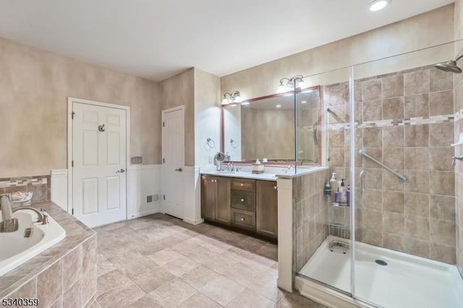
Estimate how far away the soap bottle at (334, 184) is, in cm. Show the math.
Opposite edges: (331, 172), (335, 192)
Physical size ≈ 24.9 cm
Apparent size = sqrt((335 - 331)^2 + (192 - 172)^2) = 20 px
Focal length ≈ 210 px
Depth = focal length * physical size / apparent size = 210 * 24.9 / 20 = 261.4 cm
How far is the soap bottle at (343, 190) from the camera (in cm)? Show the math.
Opposite edges: (342, 178), (343, 204)
Physical size ≈ 32.1 cm
Apparent size = sqrt((343 - 342)^2 + (204 - 178)^2) = 26 px
Depth = focal length * physical size / apparent size = 210 * 32.1 / 26 = 259.3 cm
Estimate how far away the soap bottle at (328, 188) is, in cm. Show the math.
Opposite edges: (328, 181), (327, 195)
Physical size ≈ 18.0 cm
Apparent size = sqrt((328 - 327)^2 + (195 - 181)^2) = 14 px
Depth = focal length * physical size / apparent size = 210 * 18.0 / 14 = 270.0 cm
